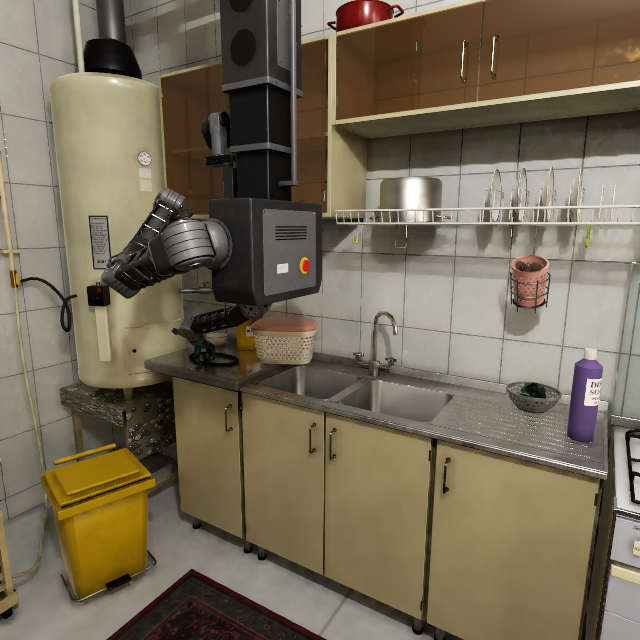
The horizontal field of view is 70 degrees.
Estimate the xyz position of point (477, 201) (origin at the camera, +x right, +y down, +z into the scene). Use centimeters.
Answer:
(57.7, -43.4, 168.6)

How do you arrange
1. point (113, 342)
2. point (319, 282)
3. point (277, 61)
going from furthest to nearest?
1. point (113, 342)
2. point (319, 282)
3. point (277, 61)

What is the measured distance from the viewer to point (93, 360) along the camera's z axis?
7.167 ft

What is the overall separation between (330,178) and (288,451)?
102.5 centimetres

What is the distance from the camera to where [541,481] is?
1278 millimetres

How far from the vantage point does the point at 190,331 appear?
6.008ft

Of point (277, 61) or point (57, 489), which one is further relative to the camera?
point (57, 489)

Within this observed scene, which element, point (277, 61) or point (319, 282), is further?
point (319, 282)

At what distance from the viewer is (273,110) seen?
3.790 feet

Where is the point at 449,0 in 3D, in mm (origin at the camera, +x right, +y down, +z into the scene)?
(457, -1127, 1623)

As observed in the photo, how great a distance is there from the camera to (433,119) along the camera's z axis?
1.528 metres

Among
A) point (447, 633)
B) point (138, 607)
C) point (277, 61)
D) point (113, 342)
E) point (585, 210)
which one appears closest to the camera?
point (277, 61)

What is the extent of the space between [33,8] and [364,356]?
220.9cm

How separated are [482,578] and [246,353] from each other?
130.6cm

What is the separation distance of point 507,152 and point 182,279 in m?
1.752

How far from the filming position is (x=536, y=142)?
61.24 inches

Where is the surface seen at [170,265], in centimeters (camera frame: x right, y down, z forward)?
(-35.2, -12.8, 108.2)

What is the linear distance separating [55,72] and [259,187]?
1.754m

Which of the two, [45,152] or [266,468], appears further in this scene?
[45,152]

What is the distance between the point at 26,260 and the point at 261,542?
1.710 m

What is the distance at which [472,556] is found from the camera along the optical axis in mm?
1424

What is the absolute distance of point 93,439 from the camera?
2621 millimetres

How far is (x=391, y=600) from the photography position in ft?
5.290
